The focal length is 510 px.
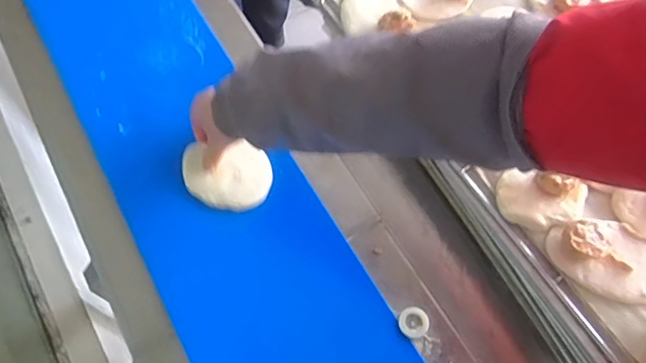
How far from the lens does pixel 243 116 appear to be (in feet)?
1.53

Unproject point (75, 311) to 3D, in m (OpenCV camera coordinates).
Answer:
(-0.459, 0.242, 0.944)

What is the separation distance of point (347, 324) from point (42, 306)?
69.1cm

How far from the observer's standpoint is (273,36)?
1694 millimetres

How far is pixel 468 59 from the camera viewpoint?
0.35 meters

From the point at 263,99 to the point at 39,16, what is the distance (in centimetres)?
43.5

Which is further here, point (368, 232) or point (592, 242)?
point (368, 232)

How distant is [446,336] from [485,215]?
13.7cm

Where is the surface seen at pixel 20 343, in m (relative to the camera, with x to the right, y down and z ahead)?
(-0.578, 0.309, 0.971)

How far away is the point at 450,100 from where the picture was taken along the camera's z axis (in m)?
0.36

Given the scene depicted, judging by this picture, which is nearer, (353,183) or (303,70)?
(303,70)

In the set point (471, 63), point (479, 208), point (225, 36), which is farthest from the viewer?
point (225, 36)

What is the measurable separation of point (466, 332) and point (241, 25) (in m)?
0.49

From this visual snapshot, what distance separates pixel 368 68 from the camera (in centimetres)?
38.7

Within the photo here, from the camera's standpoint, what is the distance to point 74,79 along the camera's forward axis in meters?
0.64

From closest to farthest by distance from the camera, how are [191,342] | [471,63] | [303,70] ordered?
[471,63] → [303,70] → [191,342]

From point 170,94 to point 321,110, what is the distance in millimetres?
311

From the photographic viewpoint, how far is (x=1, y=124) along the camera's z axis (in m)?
1.09

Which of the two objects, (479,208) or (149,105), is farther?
(149,105)

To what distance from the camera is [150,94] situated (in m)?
0.65

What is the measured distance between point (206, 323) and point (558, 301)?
35.7 centimetres

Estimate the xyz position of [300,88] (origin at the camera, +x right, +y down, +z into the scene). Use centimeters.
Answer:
(-1.8, -7.5, 41.8)

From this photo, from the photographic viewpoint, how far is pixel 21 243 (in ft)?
3.31
